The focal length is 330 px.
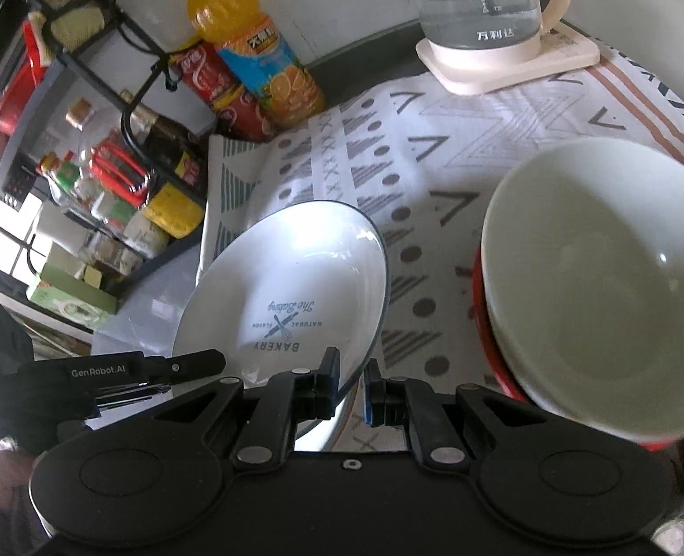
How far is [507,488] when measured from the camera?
42 millimetres

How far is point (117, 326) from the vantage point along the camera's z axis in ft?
1.507

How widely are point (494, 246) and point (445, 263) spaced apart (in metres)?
0.112

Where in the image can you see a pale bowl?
(593, 272)

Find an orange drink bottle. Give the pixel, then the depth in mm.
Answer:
(262, 61), 320 mm

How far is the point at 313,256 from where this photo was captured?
202 millimetres

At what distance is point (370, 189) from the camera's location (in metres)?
0.307

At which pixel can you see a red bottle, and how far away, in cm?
(218, 88), 36.2 cm

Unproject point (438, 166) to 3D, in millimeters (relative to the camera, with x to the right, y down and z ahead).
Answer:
(89, -104, 279)

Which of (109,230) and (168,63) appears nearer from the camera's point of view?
(168,63)

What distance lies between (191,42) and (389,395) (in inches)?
17.84

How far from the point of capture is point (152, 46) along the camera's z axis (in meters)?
0.304

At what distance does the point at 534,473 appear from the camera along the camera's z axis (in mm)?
44

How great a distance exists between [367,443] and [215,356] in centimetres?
11.9

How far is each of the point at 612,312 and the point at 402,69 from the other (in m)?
0.377

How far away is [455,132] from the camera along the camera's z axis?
285mm

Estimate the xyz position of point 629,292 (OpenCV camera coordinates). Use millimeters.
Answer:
(183, 9, 147)

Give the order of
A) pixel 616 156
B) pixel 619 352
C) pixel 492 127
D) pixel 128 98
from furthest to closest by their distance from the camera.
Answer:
pixel 128 98
pixel 492 127
pixel 619 352
pixel 616 156

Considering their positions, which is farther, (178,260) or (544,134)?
(178,260)

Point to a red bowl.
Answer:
(487, 325)

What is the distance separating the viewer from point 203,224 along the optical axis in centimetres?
39.0
